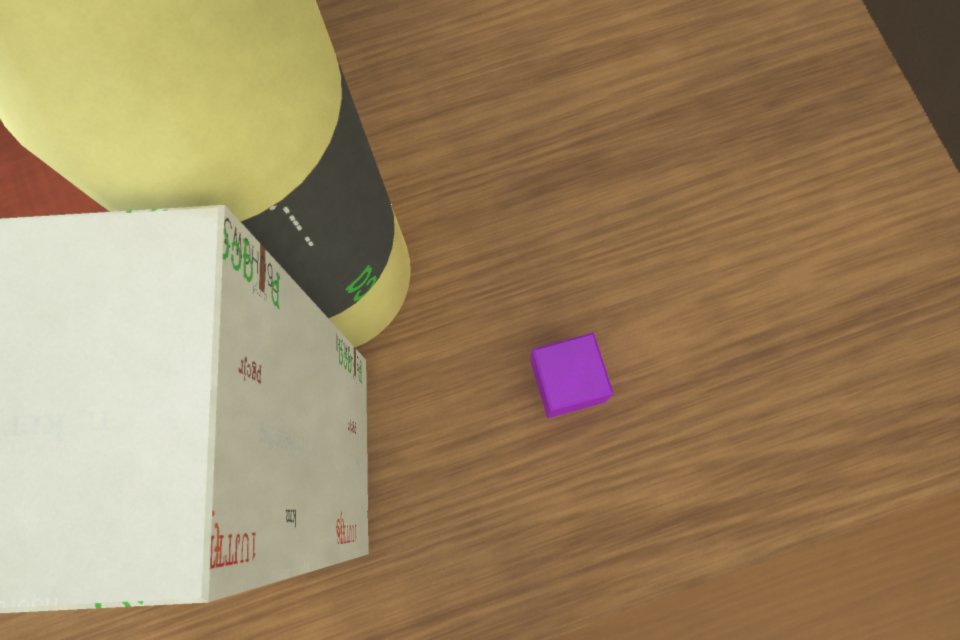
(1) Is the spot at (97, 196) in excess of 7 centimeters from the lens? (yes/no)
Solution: yes
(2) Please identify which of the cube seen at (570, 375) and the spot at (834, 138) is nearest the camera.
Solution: cube seen at (570, 375)
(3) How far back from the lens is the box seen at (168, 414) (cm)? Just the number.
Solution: 11.7
